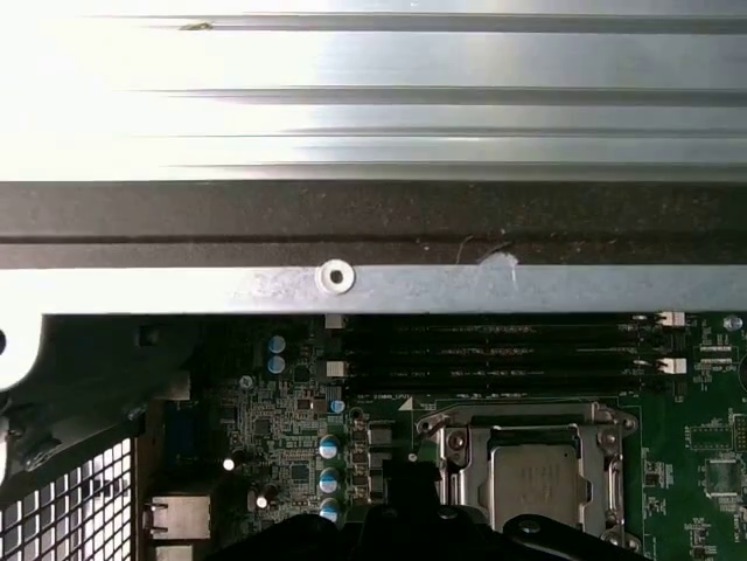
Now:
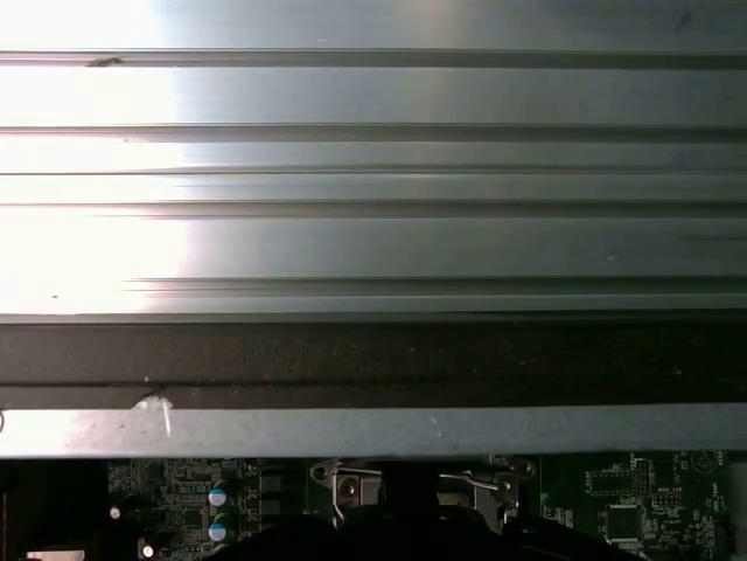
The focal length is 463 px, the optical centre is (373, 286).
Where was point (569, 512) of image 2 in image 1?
[669, 466]
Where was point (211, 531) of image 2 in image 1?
[322, 483]
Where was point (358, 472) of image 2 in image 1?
[465, 425]
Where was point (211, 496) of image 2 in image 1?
[322, 448]
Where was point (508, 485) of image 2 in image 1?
[612, 438]
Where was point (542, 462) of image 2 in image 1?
[642, 417]
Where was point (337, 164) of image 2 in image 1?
[433, 126]
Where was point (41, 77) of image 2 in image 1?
[140, 40]
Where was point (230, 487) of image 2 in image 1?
[338, 441]
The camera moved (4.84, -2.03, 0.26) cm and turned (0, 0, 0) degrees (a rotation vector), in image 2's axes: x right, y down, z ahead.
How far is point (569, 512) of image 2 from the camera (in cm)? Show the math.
Same point in image 1: (669, 466)
Lens distortion: small
With the camera's turn undone = (669, 466) rotated by (0, 0, 0) degrees = (669, 466)
Parallax in x = 669 - 569 = 100 px
Pixels from centre = 669 - 373 = 296 px
Depth = (focal length * move right - pixels from centre * move ahead) / parallax = (463 * 4.84 - 296 * 0.26) / 100 = (2240.92 - 76.96) / 100 = 2163.96 / 100 = 21.6 cm
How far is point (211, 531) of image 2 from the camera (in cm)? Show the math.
Same point in image 1: (322, 483)
Lens distortion: small
With the camera's turn undone = (322, 483) rotated by (0, 0, 0) degrees = (322, 483)
Parallax in x = 322 - 211 = 111 px
Pixels from centre = 322 - 373 = -51 px
Depth = (focal length * move right - pixels from centre * move ahead) / parallax = (463 * 4.84 - (-51) * 0.26) / 111 = (2240.92 - (-13.26)) / 111 = 2254.18 / 111 = 20.3 cm
